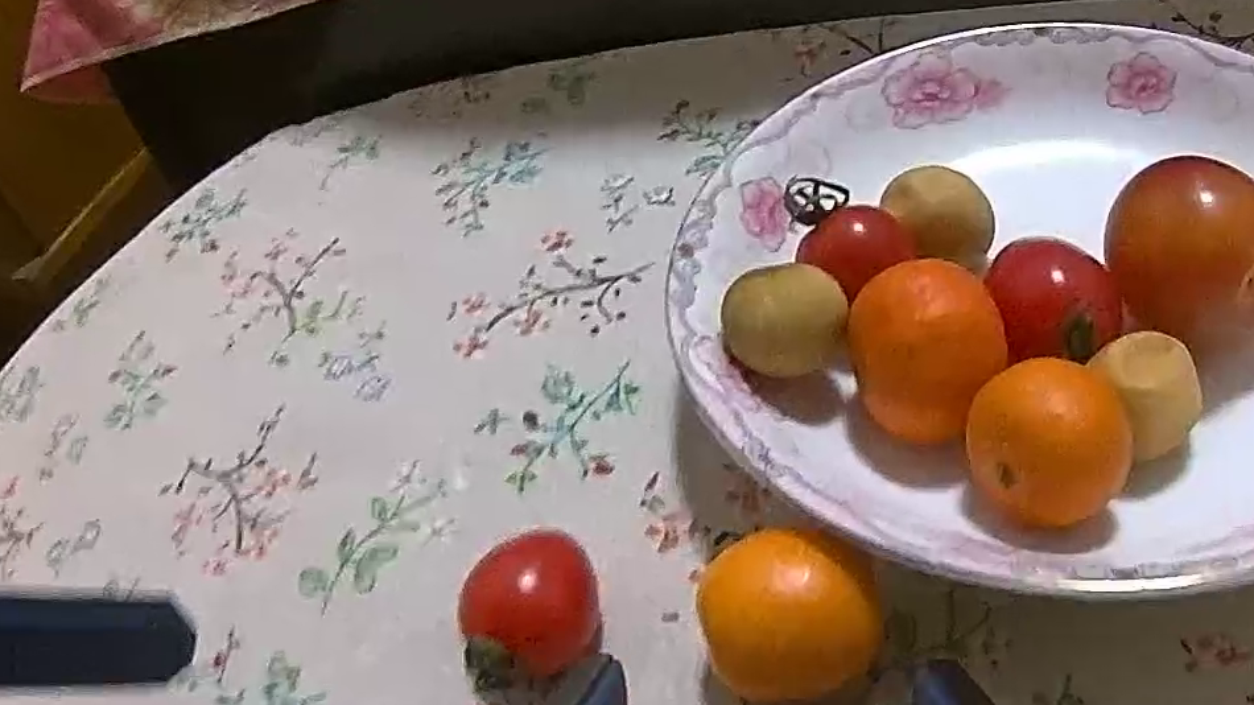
Input: Rotate the picture 90 degrees clockwise: which edge, bottom or top, is the flowered cloth near (337, 355) now closer to? Format: JSON
Output: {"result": "top"}
Input: Suppose the orange near (788, 615) stays put and the tomato near (531, 600) gets nudged toward it. Seen from the camera, does the tomato near (531, 600) slide right or left? Format: JSON
Output: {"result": "right"}
Input: If every pixel's y is replaced by the image height minus y, which side of the tomato near (531, 600) does the orange near (788, 615) land on, right or left? Format: JSON
Output: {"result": "right"}
